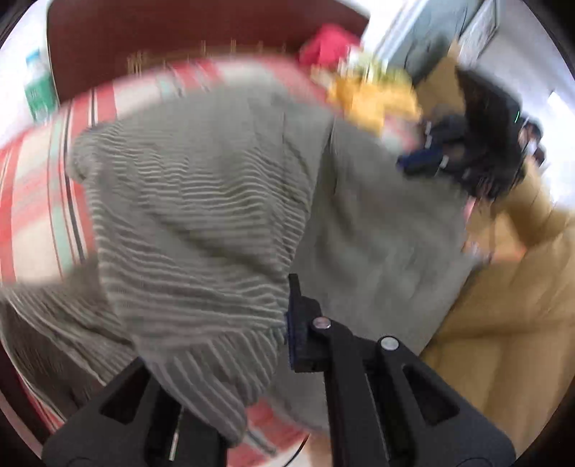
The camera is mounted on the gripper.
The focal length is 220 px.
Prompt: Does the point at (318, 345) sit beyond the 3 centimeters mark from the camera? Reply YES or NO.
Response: YES

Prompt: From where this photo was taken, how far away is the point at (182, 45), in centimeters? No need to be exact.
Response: about 32 centimeters

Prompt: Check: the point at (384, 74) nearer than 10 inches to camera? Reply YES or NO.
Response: NO

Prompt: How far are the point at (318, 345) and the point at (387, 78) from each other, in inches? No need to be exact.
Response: about 22 inches

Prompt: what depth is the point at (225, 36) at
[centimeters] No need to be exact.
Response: about 36 centimeters

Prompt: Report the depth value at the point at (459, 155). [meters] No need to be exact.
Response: about 0.15 meters

